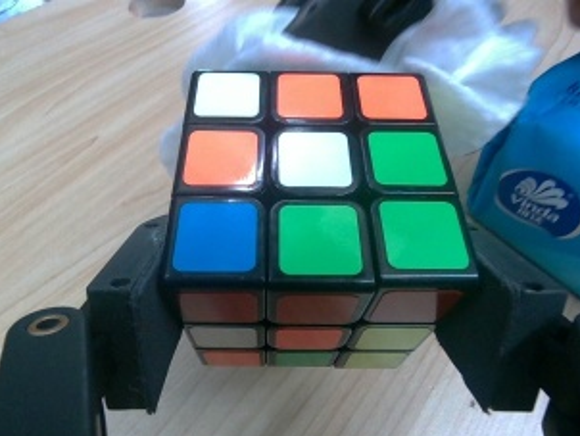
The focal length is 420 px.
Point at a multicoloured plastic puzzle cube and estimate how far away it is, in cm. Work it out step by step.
Location: (319, 266)
Endpoints: (170, 218), (464, 222)
Apparent span = √((464 − 170)² + (222 − 218)²) = 294 px
Real span ≈ 4.9 cm
Distance from the camera = focal length × real span / apparent span = 420 × 4.9 / 294 = 7.0 cm
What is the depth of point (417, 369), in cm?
16.6
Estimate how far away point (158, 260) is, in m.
0.071
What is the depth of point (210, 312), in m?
0.073
